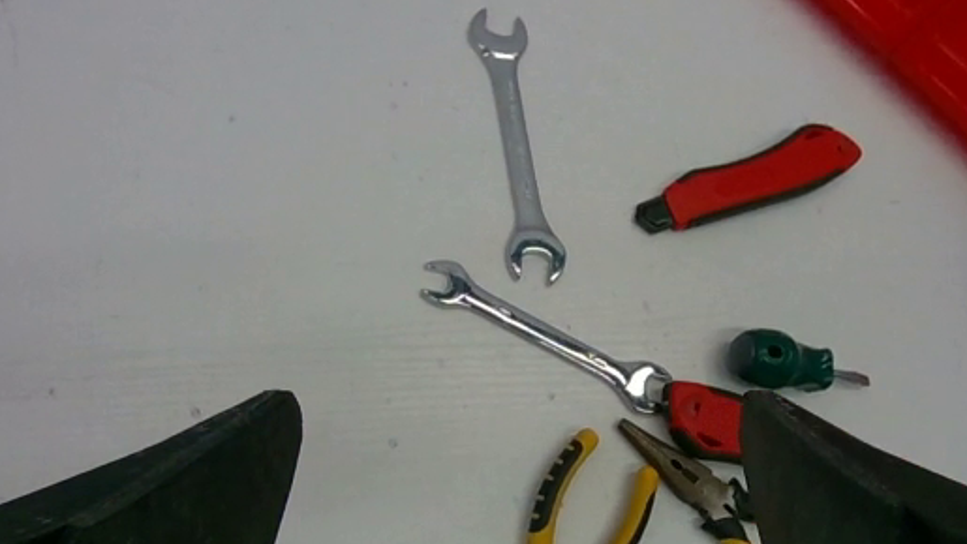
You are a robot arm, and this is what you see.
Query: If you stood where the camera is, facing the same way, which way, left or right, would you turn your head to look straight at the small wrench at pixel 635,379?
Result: Right
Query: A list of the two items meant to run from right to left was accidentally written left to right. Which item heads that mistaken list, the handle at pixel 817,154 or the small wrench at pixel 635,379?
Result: The small wrench
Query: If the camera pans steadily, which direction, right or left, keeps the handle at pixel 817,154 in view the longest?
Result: Right
